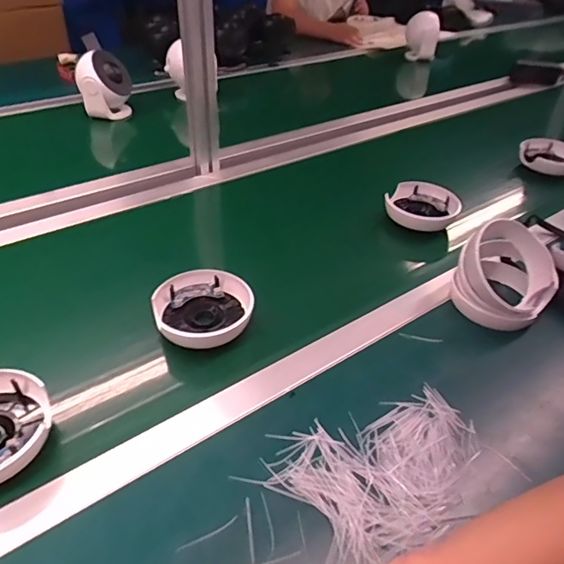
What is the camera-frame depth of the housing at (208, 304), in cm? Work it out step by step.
Opposite edges: (151, 305), (255, 305)
Physical size across the view: about 12.3 cm
Size in pixels = 255 - 151 = 104 px
Focal length: about 480 px
Distance = focal length * physical size / size in pixels = 480 * 12.3 / 104 = 56.8 cm
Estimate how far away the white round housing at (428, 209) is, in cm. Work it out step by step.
Opposite edges: (384, 203), (462, 209)
Physical size across the view: about 12.6 cm
Size in pixels = sqrt((462 - 384)^2 + (209 - 203)^2) = 78 px
Distance = focal length * physical size / size in pixels = 480 * 12.6 / 78 = 77.5 cm
